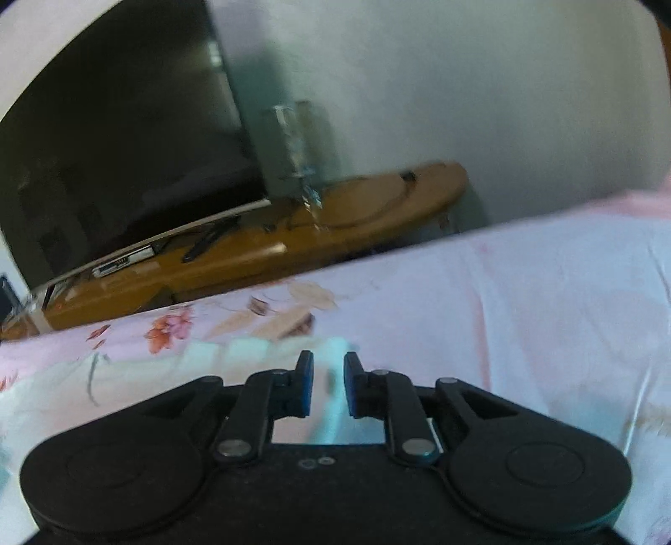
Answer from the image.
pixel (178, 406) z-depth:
7.4 cm
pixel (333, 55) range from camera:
72.5 cm
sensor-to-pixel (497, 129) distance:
79.4 cm
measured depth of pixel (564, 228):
25.8 cm
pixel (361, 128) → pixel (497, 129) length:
44.4 cm
